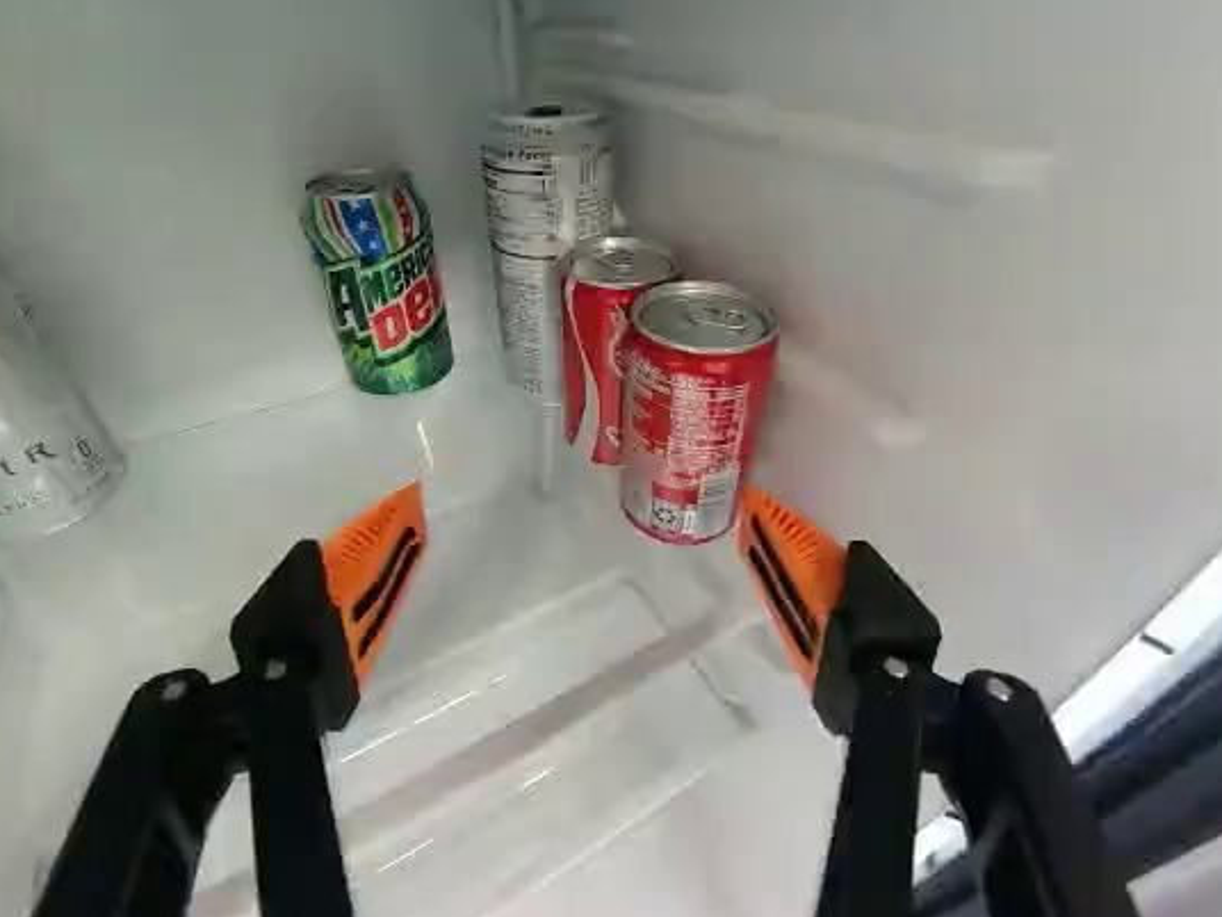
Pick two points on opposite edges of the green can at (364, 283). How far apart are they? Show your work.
True size ~ 6.0 cm
Edges: (325, 291), (437, 270)
Size in the image = sqrt((437 - 325)**2 + (291 - 270)**2) = 114 px
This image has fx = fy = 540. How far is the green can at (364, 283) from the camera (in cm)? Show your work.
Distance from the camera = focal length * true size / size in the image = 540 * 6.0 / 114 = 28.4 cm
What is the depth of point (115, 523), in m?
0.317
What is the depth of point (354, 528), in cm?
15.4
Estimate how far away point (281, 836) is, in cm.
8.5
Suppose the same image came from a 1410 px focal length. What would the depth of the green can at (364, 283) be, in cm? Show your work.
Distance from the camera = focal length * true size / size in the image = 1410 * 6.0 / 114 = 74.2 cm
